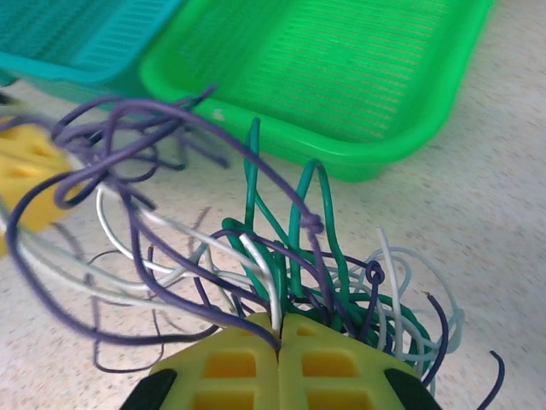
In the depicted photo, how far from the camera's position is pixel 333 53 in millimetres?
390

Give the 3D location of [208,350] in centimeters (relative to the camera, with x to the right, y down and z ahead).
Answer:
(-1.4, 3.0, 7.1)

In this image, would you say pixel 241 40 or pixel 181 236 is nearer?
pixel 181 236

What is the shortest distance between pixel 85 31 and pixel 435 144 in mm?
490

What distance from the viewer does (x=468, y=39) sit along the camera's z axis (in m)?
0.244

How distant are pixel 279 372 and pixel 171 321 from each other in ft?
0.815

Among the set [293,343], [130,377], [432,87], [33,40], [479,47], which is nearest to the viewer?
[293,343]

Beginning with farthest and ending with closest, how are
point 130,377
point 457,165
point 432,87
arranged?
1. point 457,165
2. point 130,377
3. point 432,87

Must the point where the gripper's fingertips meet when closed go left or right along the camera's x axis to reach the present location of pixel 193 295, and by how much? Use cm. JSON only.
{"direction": "left", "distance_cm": 7.2}

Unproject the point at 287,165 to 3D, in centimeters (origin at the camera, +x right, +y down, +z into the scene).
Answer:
(1.3, -4.3, 33.6)

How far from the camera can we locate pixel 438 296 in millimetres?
262

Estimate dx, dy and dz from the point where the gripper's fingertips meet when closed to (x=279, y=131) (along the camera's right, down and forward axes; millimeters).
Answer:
(2, -89, 142)

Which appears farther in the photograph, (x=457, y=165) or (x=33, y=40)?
(x=33, y=40)

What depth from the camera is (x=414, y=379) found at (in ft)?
0.194

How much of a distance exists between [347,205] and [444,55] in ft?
0.481

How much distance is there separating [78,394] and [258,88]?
0.342 meters

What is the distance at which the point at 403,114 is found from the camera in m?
0.332

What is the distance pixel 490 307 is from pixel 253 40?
1.209ft

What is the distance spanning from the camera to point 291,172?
1.089 feet

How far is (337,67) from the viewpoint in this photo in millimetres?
380

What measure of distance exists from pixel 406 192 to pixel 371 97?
116 mm

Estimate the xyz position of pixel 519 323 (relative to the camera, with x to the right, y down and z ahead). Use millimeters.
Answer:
(182, 85, 244)

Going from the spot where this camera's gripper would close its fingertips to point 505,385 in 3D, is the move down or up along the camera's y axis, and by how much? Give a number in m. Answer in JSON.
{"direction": "down", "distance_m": 0.088}

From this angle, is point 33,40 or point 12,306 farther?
point 33,40

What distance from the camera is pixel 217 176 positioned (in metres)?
0.344

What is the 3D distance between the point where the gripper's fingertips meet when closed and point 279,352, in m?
0.023

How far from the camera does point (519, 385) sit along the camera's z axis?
0.228 meters
